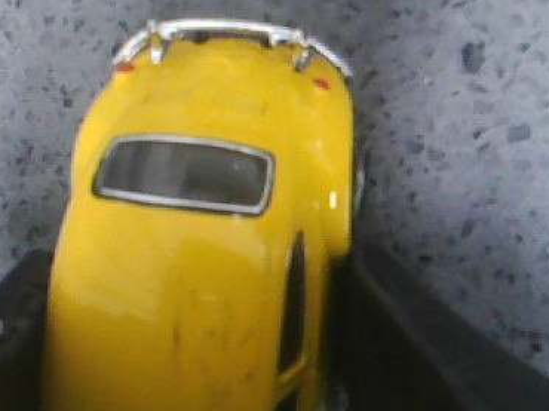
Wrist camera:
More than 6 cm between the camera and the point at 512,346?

Yes

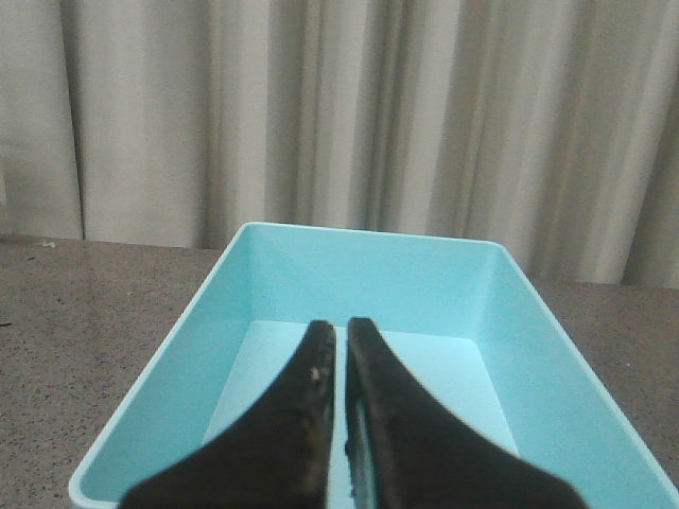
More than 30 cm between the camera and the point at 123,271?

Yes

